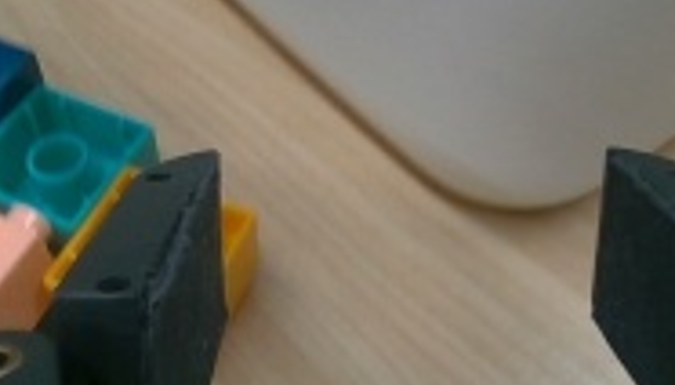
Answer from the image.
pixel column 125, row 168 camera distance (inches): 7
distance camera to pixel column 266, row 194 (inches): 8
pixel column 56, row 9 camera range (inches): 9
pixel column 5, row 317 or pixel column 433, row 328 farther away: pixel column 433, row 328
range to pixel column 615, row 110 (inches): 6
3D dist pixel column 5, row 317 to pixel column 56, row 9 (inches): 5
